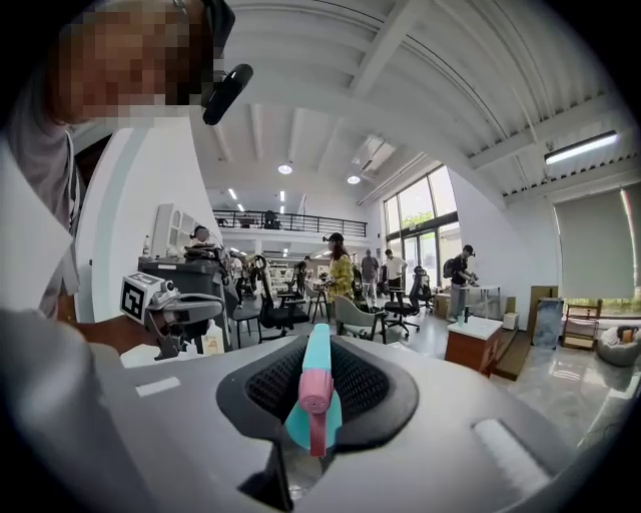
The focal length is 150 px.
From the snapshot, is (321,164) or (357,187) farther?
(357,187)

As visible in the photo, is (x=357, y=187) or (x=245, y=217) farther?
(x=357, y=187)

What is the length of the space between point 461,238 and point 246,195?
383.50 inches

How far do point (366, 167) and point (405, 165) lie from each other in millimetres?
1408

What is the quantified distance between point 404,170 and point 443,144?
4.401m

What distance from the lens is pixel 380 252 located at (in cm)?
682.5

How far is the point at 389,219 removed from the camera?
6.673 m

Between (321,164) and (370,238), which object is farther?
(370,238)

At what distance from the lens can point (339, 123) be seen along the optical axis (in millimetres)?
3893

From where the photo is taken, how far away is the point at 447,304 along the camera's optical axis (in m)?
2.877

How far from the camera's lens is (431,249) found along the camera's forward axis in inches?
176.02

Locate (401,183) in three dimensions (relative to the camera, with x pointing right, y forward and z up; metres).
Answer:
(3.175, 5.297, 3.009)

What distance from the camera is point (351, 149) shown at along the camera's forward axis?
542.3 cm

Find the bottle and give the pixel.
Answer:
(317, 374)

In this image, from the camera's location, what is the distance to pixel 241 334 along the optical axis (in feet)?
6.879

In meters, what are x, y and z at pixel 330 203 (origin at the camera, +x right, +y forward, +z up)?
(0.407, 7.556, 2.843)

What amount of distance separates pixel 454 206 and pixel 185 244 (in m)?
6.596

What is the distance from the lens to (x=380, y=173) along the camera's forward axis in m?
5.837
